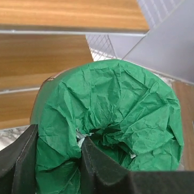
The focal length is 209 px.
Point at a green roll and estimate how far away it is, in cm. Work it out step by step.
Location: (122, 113)
Edge pixels: (37, 147), (182, 135)
Apparent size = √((182 - 37)² + (147 - 135)²) = 145 px
True size ≈ 9.4 cm
Distance = focal length · true size / apparent size = 209 · 9.4 / 145 = 13.5 cm
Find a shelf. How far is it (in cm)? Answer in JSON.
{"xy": [31, 4], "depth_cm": 24.7}
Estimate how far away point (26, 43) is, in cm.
42.2
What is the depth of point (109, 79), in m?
0.126
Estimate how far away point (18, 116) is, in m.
0.611
